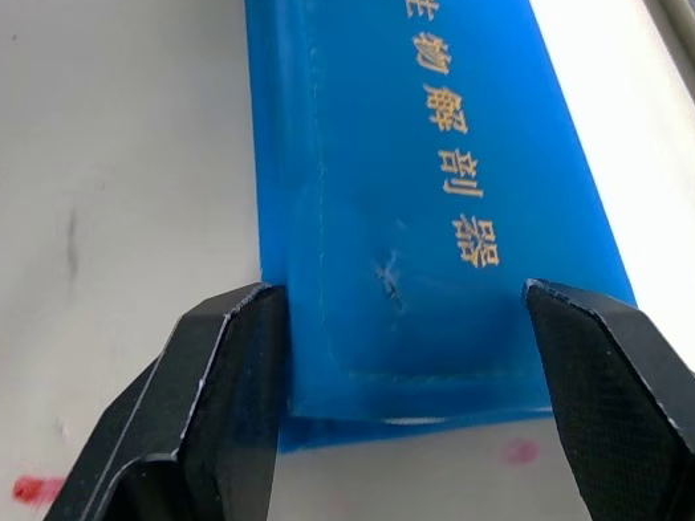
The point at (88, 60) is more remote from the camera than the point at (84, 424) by 3 centimeters.
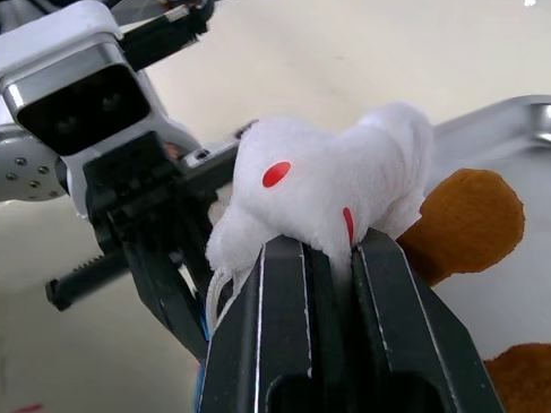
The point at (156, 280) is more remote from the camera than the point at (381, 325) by 10 centimeters.
